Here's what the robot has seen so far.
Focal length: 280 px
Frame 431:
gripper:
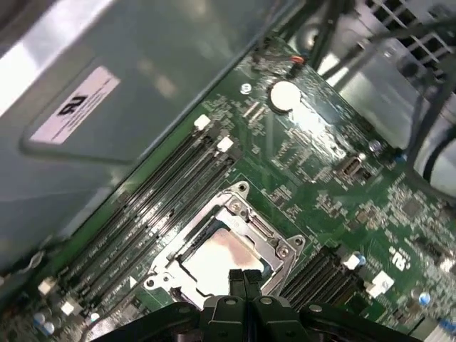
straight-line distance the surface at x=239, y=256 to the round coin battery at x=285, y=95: 12 centimetres.
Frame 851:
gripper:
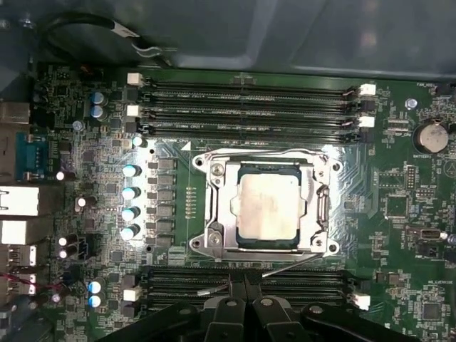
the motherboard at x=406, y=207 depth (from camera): 20 centimetres.
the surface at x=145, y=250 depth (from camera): 19 centimetres.
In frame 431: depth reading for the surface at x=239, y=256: 19 centimetres.
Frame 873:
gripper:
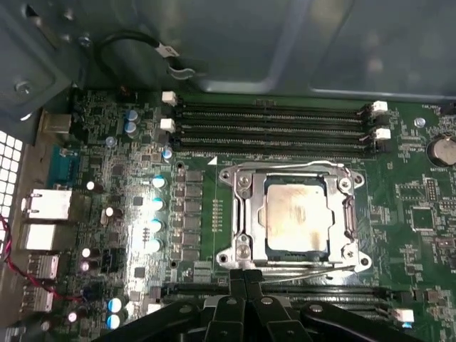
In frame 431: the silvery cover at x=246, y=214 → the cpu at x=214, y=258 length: 4 centimetres.
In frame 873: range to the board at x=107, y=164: 20 centimetres.
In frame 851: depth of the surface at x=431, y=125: 19 centimetres.
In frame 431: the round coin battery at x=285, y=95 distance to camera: 19 centimetres.
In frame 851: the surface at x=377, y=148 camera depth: 20 centimetres.
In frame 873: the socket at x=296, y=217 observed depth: 19 centimetres.
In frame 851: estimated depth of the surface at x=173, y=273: 19 centimetres.
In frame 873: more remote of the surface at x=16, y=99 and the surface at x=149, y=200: The surface at x=149, y=200.
